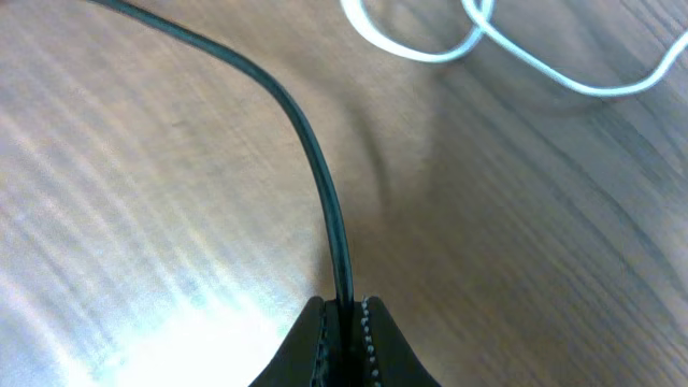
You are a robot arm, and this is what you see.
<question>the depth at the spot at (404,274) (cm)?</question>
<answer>That's 14.1 centimeters.</answer>
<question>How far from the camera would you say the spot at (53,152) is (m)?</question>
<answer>Roughly 0.141 meters.</answer>
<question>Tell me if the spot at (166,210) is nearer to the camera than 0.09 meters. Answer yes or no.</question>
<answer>no</answer>
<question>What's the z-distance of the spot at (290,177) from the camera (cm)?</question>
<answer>Depth: 14.4 centimeters.</answer>
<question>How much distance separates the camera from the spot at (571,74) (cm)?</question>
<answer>I'd say 16.0 centimeters.</answer>
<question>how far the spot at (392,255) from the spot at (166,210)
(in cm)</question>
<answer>Roughly 9.3 centimeters.</answer>
